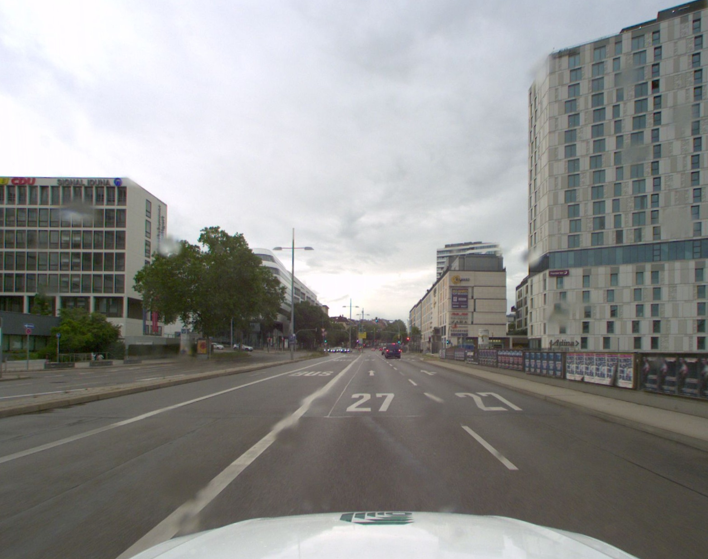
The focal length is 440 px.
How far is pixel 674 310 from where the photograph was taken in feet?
243

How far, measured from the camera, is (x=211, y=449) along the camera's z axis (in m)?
6.43

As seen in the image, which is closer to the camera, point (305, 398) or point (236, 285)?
point (305, 398)

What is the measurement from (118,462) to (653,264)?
298ft

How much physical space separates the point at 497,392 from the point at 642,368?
465 cm

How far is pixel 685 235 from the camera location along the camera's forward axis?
7545 cm

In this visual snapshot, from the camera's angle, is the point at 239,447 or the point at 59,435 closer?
the point at 239,447

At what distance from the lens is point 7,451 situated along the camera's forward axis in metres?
6.59

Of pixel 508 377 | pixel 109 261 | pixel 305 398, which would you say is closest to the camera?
pixel 305 398

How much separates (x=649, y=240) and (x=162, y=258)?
259ft

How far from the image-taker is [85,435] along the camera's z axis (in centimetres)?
762

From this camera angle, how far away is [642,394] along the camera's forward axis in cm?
997

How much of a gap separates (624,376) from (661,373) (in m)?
1.43

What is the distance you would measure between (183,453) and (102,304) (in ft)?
243

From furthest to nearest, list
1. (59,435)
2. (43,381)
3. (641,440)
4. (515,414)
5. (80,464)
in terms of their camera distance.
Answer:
(43,381), (515,414), (59,435), (641,440), (80,464)

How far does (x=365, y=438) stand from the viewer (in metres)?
6.94

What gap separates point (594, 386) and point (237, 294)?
52195 millimetres

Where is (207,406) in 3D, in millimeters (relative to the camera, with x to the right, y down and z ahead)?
(-3849, 3295, 11290)

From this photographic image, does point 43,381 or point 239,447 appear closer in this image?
point 239,447

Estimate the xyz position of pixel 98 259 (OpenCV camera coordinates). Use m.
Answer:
(-38.93, -2.61, 69.69)

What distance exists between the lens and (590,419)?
8.53 meters

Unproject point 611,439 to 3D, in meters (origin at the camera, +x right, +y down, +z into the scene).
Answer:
(4.13, 2.52, 6.62)

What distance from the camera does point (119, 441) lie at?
715 cm
